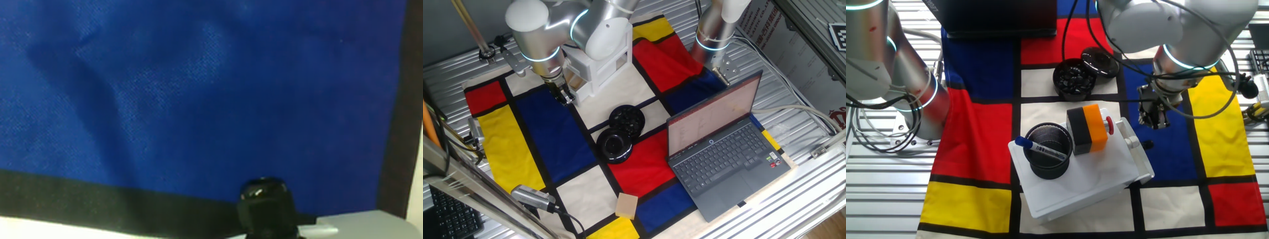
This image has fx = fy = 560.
pixel (284,4) z distance from camera: 33 centimetres
the checked cloth at pixel (80,23) observed depth: 31 centimetres
lens-to-pixel (91,6) distance: 31 centimetres
estimated depth of pixel (120,207): 32 centimetres
